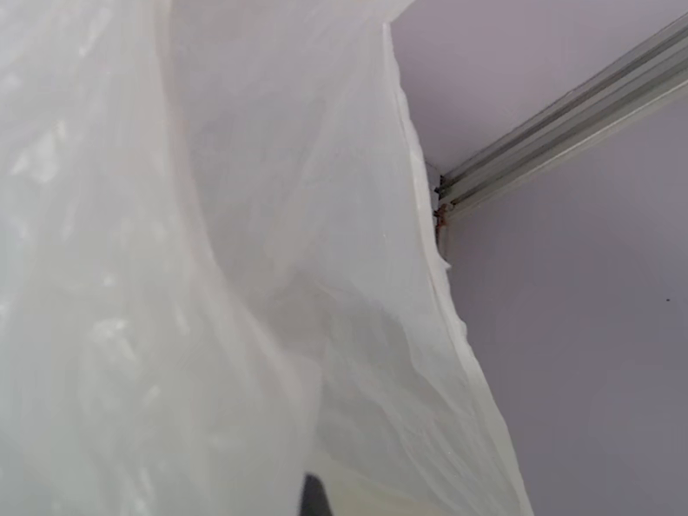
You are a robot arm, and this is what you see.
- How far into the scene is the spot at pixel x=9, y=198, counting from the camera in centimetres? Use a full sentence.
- The spot at pixel x=9, y=198 is at a depth of 8.9 cm.
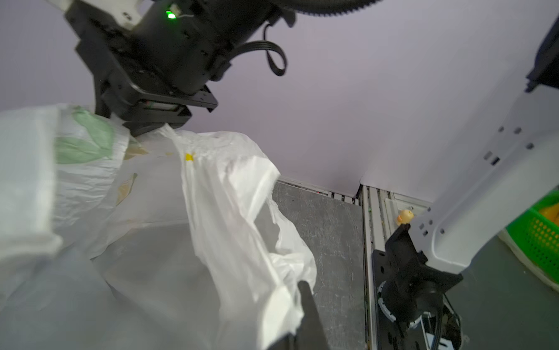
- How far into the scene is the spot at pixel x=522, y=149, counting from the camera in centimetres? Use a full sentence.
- The spot at pixel x=522, y=149 is at a depth of 17.1 cm.
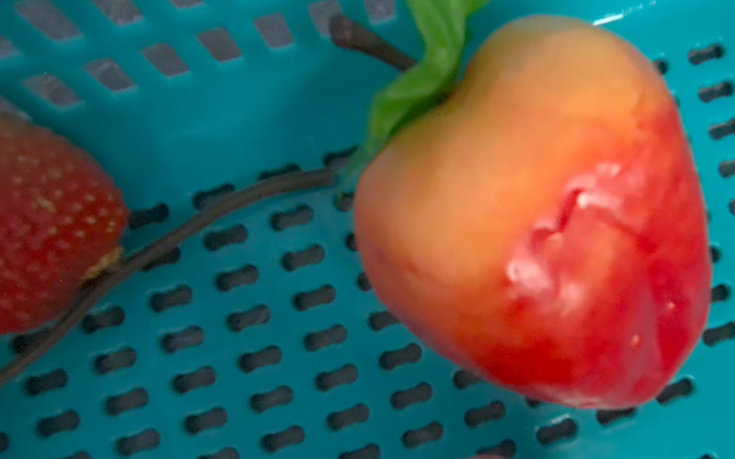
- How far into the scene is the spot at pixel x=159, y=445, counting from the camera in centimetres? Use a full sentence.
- The spot at pixel x=159, y=445 is at a depth of 11.8 cm.
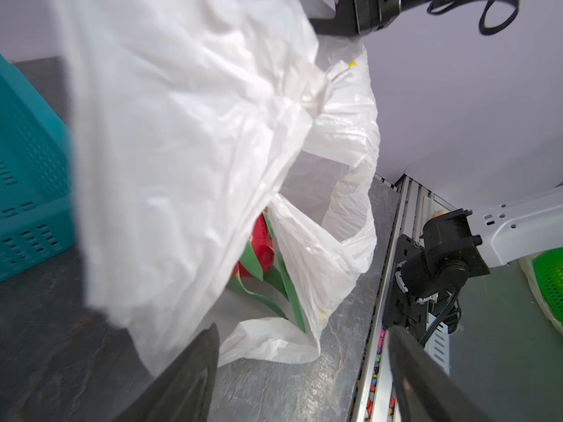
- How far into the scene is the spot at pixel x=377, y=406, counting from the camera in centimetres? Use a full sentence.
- The spot at pixel x=377, y=406 is at a depth of 29.2 cm.
